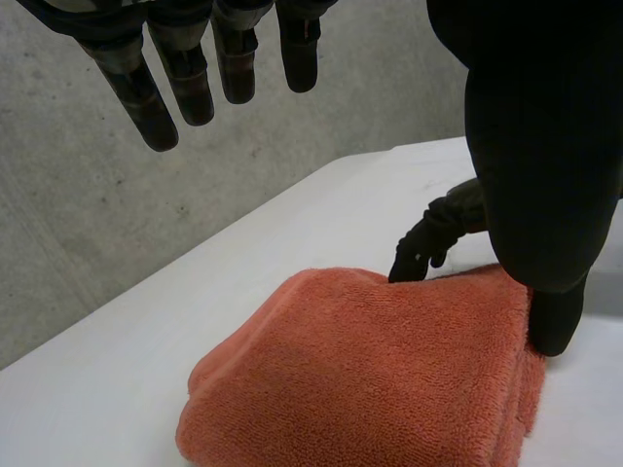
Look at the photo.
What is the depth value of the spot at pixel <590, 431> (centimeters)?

19.9 centimeters

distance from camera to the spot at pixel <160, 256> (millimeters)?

697 millimeters

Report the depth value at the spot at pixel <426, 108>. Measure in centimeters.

128.4 centimeters

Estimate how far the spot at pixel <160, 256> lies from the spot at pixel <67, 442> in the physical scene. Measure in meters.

0.394 meters

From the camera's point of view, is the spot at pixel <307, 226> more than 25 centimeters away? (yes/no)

yes

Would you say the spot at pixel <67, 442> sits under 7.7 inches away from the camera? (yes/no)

no

